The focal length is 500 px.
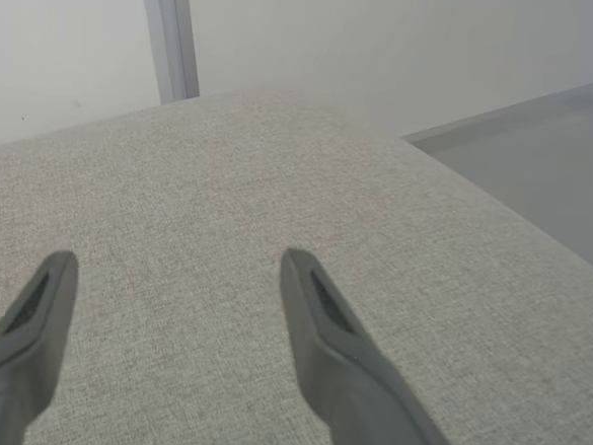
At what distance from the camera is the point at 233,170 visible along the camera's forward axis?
0.333 meters

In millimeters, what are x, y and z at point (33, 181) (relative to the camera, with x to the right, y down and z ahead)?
(-177, -26, 313)

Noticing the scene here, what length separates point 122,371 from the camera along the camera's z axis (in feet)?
0.683

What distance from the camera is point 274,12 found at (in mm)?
646

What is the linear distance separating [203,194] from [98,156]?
95 mm

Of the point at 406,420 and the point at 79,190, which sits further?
the point at 79,190

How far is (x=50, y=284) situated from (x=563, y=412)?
198 mm

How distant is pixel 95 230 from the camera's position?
0.275 metres

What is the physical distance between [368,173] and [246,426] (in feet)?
0.618

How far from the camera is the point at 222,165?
33.7 centimetres

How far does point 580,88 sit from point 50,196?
39.37 inches

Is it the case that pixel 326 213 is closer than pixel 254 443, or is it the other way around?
pixel 254 443

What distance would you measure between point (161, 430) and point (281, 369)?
2.11 inches

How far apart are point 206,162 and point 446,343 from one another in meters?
0.183

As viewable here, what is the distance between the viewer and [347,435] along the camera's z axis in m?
0.079

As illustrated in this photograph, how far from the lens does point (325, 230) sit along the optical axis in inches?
11.36

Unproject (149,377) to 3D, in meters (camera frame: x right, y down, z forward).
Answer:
(-0.061, 0.065, 0.208)

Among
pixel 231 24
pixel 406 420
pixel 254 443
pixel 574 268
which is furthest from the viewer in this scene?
pixel 231 24

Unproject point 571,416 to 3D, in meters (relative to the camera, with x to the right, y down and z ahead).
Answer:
(0.097, 0.069, 0.216)

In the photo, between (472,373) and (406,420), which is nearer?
(406,420)

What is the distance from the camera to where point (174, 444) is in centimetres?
19.0

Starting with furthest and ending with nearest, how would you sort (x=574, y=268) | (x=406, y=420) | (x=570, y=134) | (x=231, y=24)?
1. (x=570, y=134)
2. (x=231, y=24)
3. (x=574, y=268)
4. (x=406, y=420)

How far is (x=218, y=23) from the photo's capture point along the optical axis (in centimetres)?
61.5
